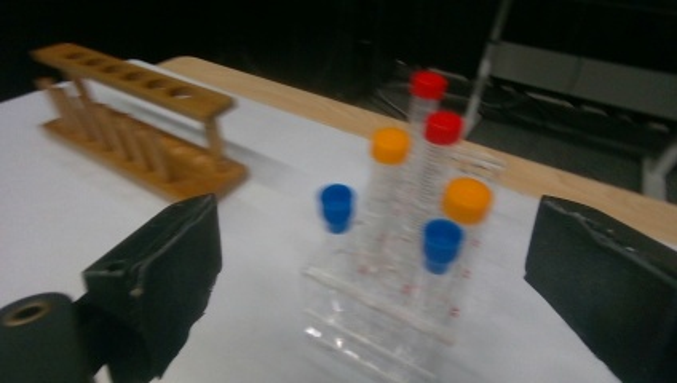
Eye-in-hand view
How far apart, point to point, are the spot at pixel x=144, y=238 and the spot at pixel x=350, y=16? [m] 1.573 metres
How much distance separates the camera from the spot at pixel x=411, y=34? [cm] 204.3 centimetres
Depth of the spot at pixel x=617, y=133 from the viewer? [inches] 64.4 inches
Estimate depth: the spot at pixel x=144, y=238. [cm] 6.6 centimetres
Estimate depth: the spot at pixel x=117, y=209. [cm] 30.5 centimetres
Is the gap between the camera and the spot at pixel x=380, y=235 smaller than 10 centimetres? no
